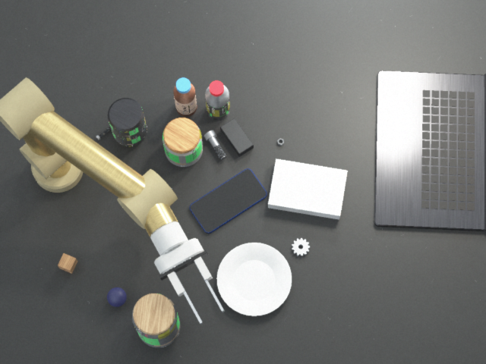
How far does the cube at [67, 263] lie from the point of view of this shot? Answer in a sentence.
The depth is 2.7 meters.

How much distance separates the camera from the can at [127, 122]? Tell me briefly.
Depth: 2.7 meters.

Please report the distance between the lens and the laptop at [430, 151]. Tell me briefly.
Maybe 2.8 meters.

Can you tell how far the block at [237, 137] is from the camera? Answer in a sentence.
It's roughly 2.8 meters from the lens.

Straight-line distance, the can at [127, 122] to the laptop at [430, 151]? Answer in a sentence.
It's about 0.6 meters.

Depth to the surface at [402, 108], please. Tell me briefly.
2.9 meters, roughly.

